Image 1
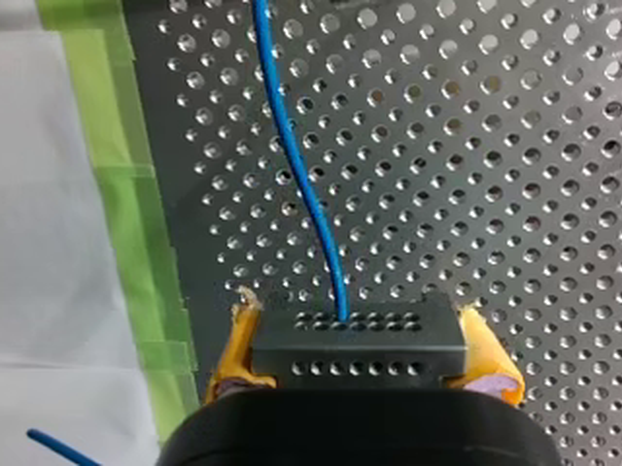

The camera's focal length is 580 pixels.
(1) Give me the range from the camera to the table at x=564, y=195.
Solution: Maybe 0.316m.
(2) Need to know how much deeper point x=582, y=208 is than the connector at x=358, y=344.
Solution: Estimated 0.209m.
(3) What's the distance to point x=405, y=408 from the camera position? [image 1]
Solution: Close to 0.080m.
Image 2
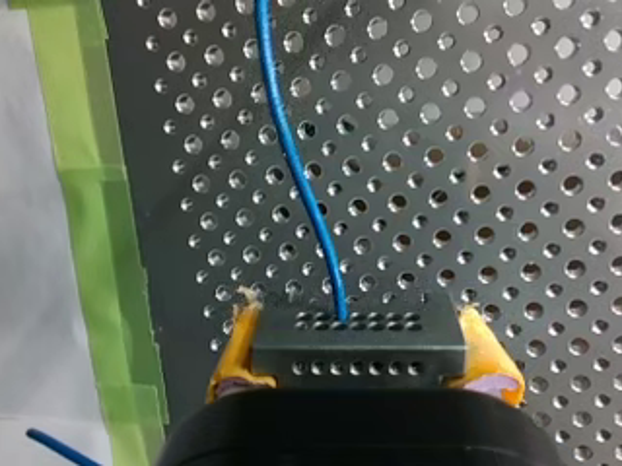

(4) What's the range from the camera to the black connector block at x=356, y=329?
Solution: It's 0.113m away.
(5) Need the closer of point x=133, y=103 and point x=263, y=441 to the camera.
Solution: Point x=263, y=441, I think.
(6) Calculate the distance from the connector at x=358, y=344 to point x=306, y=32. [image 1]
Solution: Straight line: 0.240m.
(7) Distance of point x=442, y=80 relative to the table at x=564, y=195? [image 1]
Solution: Somewhere around 0.093m.
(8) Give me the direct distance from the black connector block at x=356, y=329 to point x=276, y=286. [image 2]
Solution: Looks like 0.199m.
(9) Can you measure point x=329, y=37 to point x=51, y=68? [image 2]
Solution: About 0.145m apart.
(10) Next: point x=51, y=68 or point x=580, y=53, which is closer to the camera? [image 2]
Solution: Closer: point x=580, y=53
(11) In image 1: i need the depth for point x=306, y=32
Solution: Depth: 0.312m.
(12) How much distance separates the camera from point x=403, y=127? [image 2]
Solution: The camera is 0.274m from point x=403, y=127.
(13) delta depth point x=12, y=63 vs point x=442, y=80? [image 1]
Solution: Around 0.052m, I think.
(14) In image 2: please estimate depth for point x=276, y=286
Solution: Maybe 0.310m.
